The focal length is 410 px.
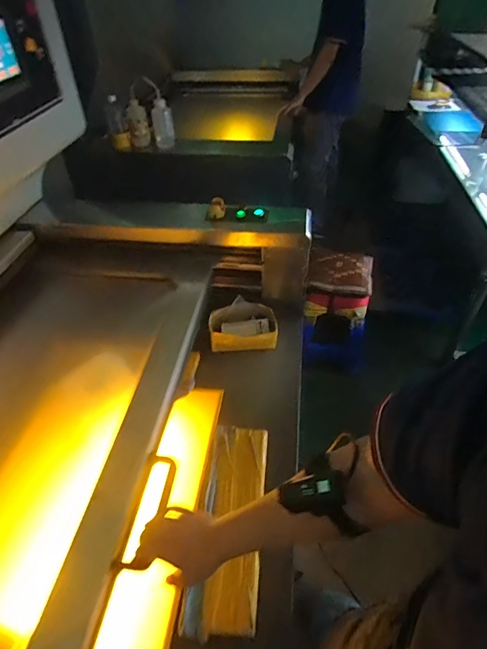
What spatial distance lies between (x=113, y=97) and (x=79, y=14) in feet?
0.946

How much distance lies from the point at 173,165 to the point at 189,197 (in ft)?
0.702

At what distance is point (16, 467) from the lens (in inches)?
36.05

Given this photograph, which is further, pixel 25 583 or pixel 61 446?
pixel 61 446

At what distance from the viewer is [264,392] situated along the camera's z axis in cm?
121.8

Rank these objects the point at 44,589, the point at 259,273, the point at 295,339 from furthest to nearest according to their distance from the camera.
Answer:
the point at 295,339 → the point at 259,273 → the point at 44,589

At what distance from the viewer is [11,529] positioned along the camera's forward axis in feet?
2.791

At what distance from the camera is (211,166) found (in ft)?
5.890

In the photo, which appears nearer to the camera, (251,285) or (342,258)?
(251,285)

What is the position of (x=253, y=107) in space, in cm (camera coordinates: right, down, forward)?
(5.9, -131.3, 245.6)

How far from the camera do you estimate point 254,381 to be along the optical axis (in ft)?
4.003

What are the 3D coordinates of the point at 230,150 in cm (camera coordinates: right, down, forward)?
(-5.4, -71.4, 166.0)

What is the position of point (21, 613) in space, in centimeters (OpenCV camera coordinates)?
(-40.7, 52.9, 74.2)

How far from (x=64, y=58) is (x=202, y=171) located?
2.739 feet

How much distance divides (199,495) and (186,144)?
139.1cm

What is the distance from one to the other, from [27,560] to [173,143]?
1513 mm

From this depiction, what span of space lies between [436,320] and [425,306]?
9.2 cm

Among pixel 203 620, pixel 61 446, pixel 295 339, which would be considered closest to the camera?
pixel 203 620

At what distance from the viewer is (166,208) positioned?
1.449m

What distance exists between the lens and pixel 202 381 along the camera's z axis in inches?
46.51

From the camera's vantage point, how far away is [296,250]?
1.189 m

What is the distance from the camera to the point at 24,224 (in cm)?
122.9
